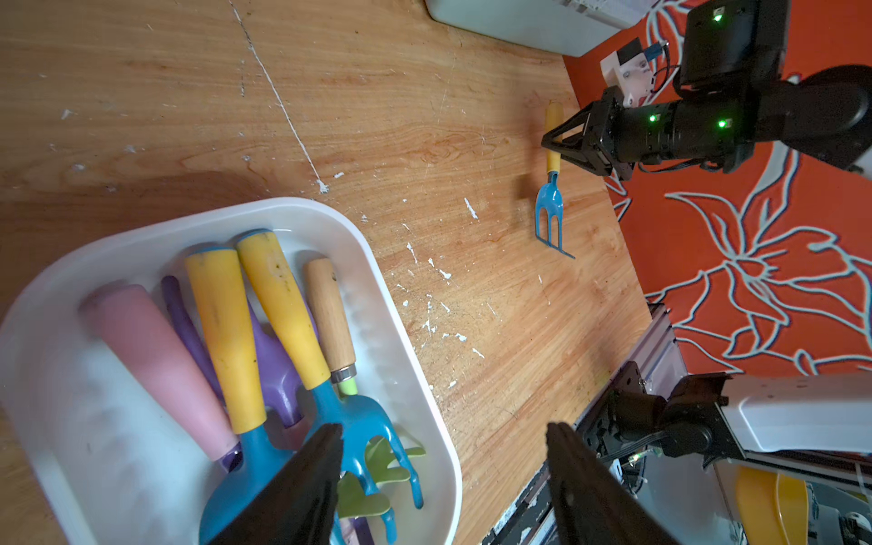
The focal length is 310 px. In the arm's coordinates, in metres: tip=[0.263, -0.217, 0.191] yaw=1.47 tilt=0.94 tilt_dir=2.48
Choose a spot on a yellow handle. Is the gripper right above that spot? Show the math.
Yellow handle: at (213, 267)
Going straight down, the gripper lands at: (321, 396)
Error right in the picture ≈ -0.068 m
Error up in the picture ≈ 0.069 m
Picture right, in the arm's axes = (cos(yaw), sin(yaw)) = (cos(1.47), sin(1.47)) = (0.101, 0.995)
Picture up, in the arm's axes = (-sin(yaw), cos(yaw)) = (-0.995, 0.101)
Move = error right × picture right + error up × picture up = -0.068 × (0.101, 0.995) + 0.069 × (-0.995, 0.101) = (-0.076, -0.061) m
Goal = tip + move = (0.263, -0.217) + (-0.076, -0.061) = (0.187, -0.278) m
Length of the move = √((-0.076)² + (-0.061)²) = 0.097 m
Lined up (within 0.02 m)? 0.097 ≥ 0.02, so no
